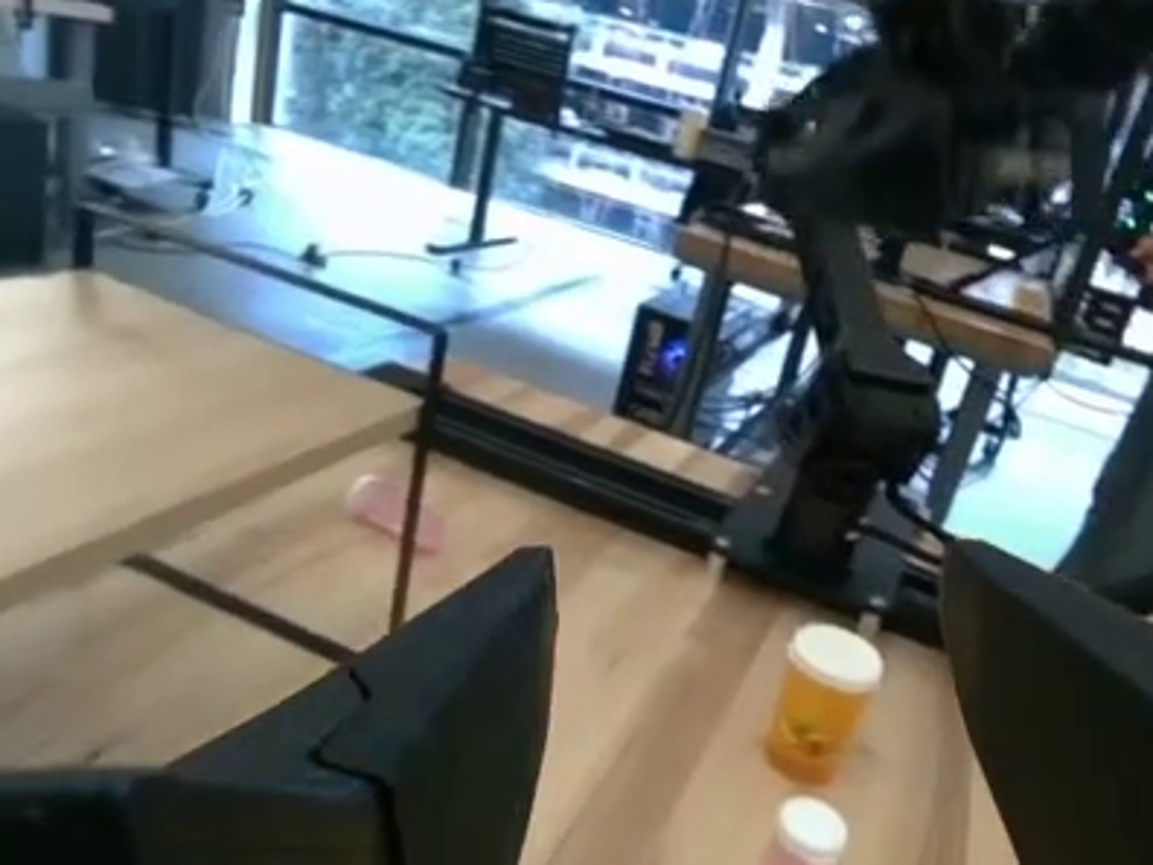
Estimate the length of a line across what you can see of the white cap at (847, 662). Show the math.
Physical size ≈ 4.5 cm
Opposite edges: (793, 635), (879, 678)
Apparent size = √((879 − 793)² + (678 − 635)²) = 96 px
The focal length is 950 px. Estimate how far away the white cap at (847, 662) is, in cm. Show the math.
Distance from the camera = focal length × physical size / apparent size = 950 × 4.5 / 96 = 44.5 cm
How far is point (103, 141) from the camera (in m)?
4.136
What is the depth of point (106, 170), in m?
3.983
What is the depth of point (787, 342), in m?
3.012
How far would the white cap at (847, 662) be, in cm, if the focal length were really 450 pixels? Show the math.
Distance from the camera = focal length × physical size / apparent size = 450 × 4.5 / 96 = 21.1 cm
